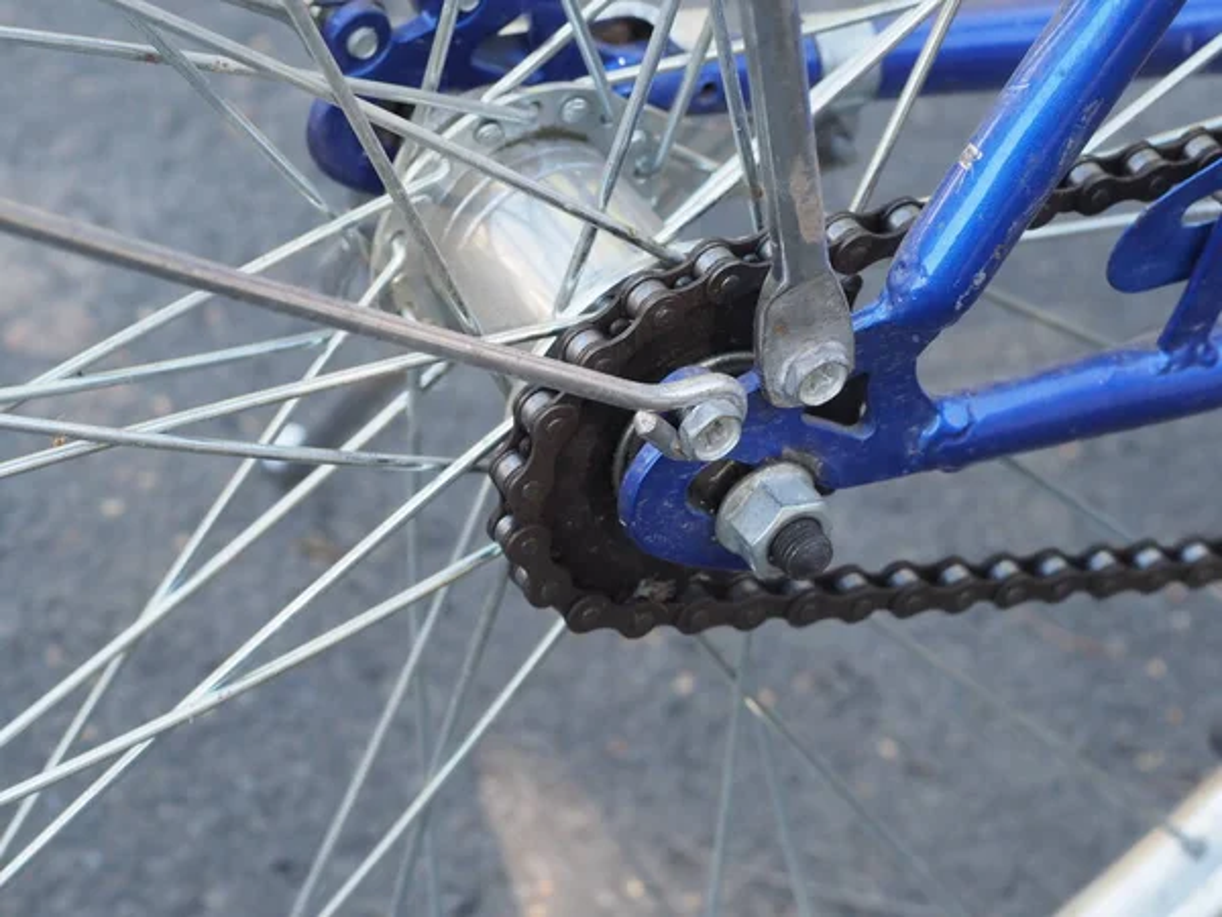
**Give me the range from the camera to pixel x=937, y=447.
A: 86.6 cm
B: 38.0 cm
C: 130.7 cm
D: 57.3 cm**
D

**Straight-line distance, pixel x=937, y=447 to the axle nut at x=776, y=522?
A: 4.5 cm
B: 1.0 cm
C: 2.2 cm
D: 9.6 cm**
A

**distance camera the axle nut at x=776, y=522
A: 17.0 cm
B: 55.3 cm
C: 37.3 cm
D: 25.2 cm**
B

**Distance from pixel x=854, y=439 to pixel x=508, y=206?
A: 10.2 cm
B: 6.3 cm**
A

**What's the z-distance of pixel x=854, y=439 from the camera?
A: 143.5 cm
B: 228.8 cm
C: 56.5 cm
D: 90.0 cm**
C

